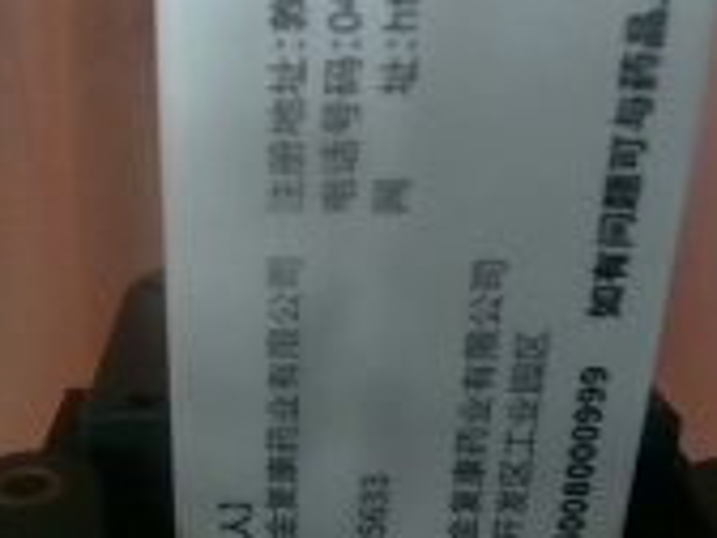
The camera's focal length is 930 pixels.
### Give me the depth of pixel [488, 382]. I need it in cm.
6.9 cm

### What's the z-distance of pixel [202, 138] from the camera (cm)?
6.1 cm

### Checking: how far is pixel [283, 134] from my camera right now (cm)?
6.1 cm

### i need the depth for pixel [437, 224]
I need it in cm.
6.4 cm

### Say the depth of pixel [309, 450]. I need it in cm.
7.0 cm

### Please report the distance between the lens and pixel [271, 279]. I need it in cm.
6.5 cm

